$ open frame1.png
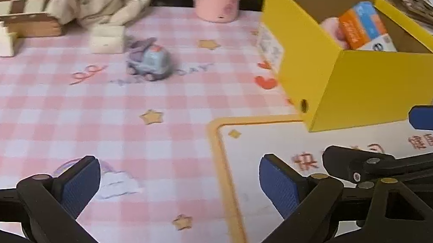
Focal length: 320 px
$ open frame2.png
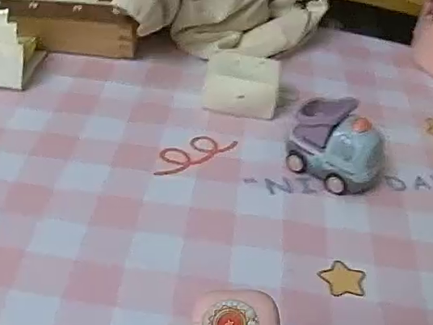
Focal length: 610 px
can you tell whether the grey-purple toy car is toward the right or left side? right
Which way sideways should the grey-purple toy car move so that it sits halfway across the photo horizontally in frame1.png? right
